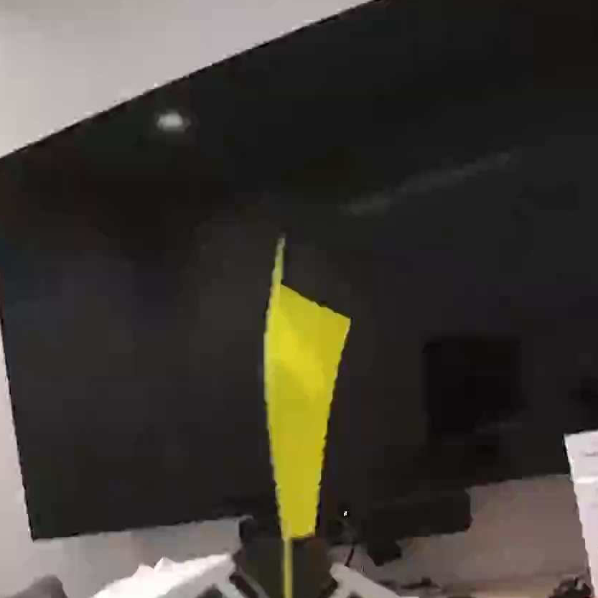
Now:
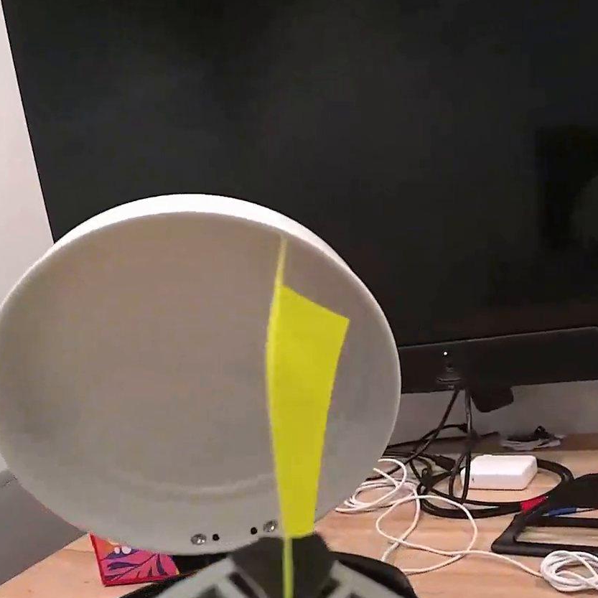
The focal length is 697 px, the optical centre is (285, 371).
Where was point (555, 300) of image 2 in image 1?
[428, 469]
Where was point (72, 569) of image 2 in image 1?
out of view
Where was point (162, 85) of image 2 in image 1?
[121, 295]
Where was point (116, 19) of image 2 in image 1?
[86, 240]
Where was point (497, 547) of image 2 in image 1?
out of view
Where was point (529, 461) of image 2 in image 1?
out of view
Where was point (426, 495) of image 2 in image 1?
out of view
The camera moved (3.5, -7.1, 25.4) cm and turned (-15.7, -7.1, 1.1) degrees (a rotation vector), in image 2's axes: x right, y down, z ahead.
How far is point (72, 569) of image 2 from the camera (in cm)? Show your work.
Same point in image 1: out of view, so can't triangulate
Depth ≈ 100.9 cm
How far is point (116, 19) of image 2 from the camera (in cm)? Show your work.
Same point in image 1: (86, 240)
Lens distortion: too large to triangulate
Depth ≈ 123.9 cm
